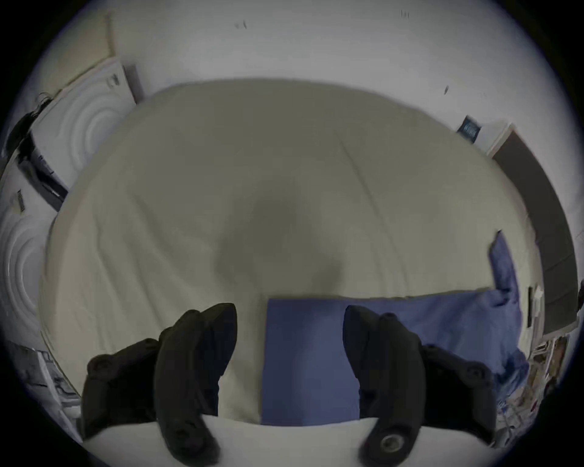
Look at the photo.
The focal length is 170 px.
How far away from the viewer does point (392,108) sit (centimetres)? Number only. 41.8
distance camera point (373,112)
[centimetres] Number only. 36.5
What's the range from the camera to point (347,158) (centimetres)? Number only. 25.3
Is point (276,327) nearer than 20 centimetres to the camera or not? Yes.
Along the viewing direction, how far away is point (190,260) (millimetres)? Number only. 167
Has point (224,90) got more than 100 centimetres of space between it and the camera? No.
